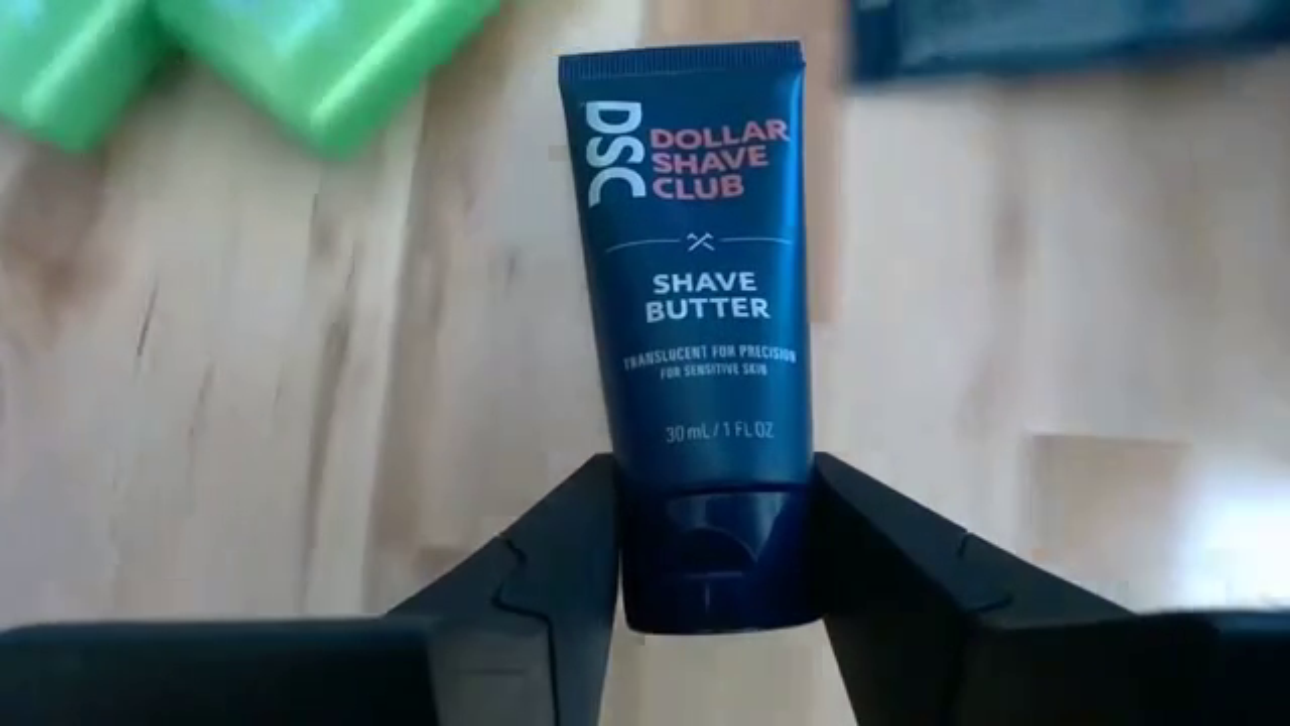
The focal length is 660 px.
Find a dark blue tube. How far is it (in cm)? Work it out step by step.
Location: (682, 113)
Edges: (680, 47), (696, 632)
Size in the image = √((696 − 680)² + (632 − 47)²) = 585 px
Real size ≈ 7.6 cm
Depth = focal length × real size / size in the image = 660 × 7.6 / 585 = 8.6 cm
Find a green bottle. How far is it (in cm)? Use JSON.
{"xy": [329, 59], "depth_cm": 11.1}
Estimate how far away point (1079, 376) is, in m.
0.141
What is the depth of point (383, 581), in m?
0.121
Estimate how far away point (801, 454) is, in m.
0.088
